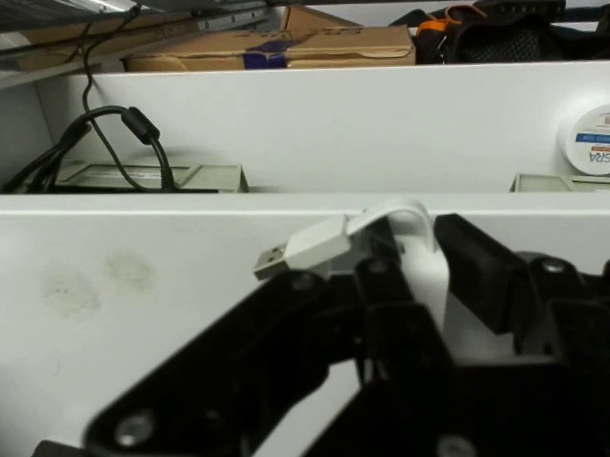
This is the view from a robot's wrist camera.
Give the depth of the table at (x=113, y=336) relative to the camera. 20.3 cm
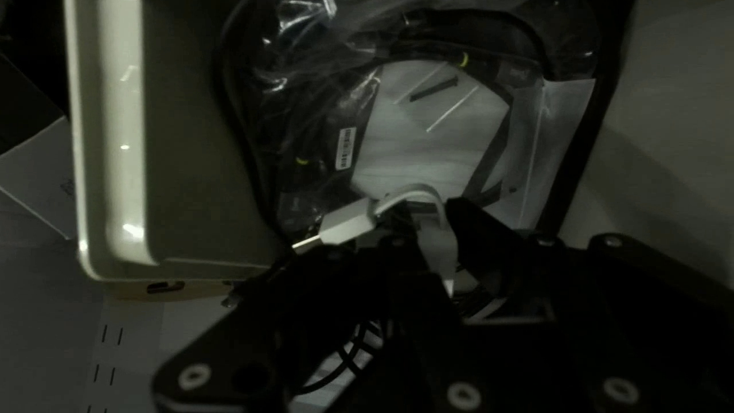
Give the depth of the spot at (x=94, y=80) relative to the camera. 14.6 cm
